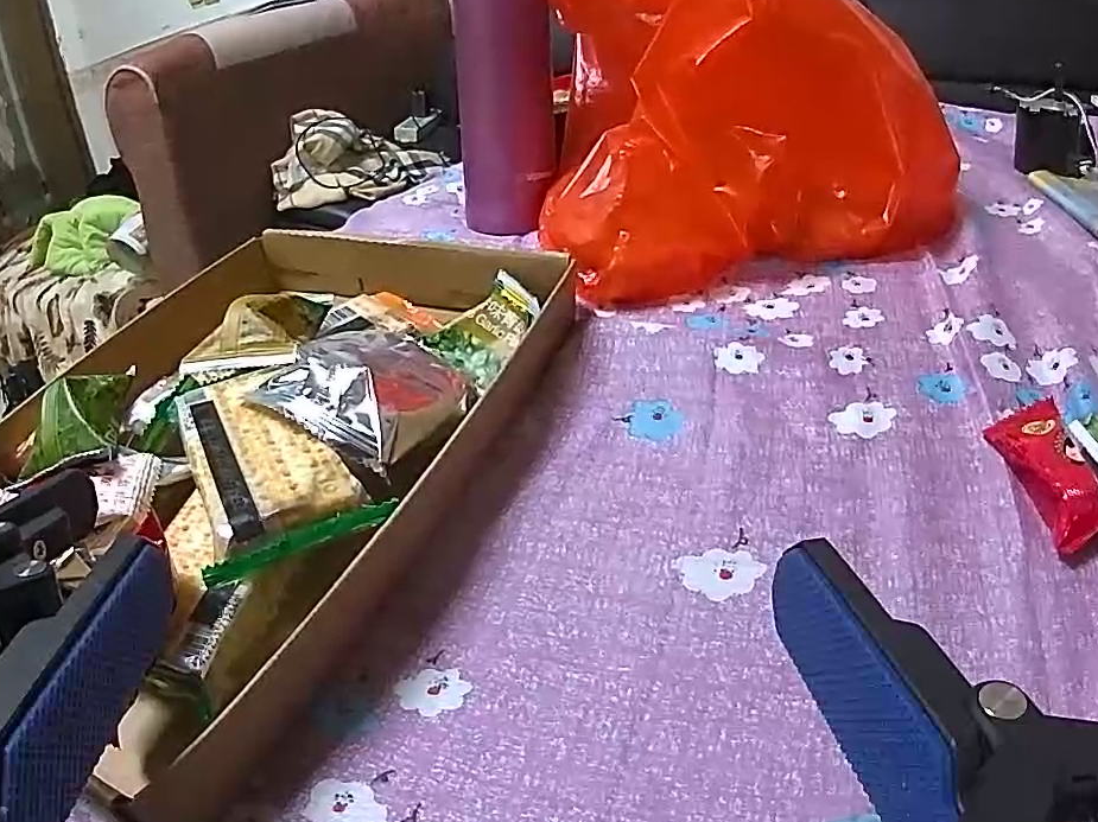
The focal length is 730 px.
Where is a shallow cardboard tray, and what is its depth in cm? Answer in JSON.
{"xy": [470, 438], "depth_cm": 25.6}
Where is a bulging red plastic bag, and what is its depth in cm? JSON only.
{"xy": [734, 94], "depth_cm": 33.2}
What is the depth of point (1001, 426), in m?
0.220
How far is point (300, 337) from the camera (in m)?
0.319
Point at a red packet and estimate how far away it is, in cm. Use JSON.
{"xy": [1052, 473], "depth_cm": 18.4}
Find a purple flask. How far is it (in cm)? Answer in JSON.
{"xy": [502, 58], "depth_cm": 43.9}
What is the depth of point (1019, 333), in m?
0.267
